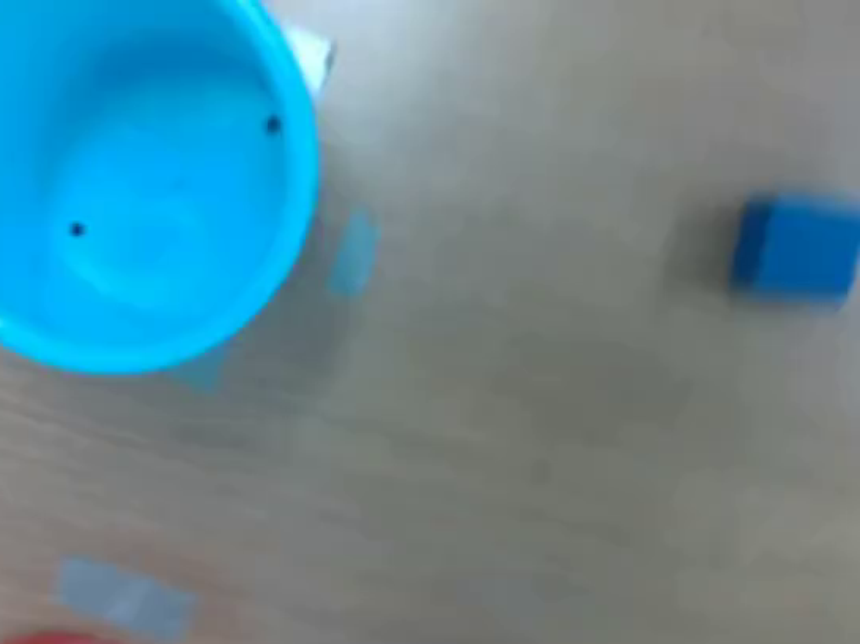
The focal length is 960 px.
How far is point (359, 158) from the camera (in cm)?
29.0
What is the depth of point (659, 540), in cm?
30.0
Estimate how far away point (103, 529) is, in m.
0.31
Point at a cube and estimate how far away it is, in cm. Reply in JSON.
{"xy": [799, 244], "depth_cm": 26.0}
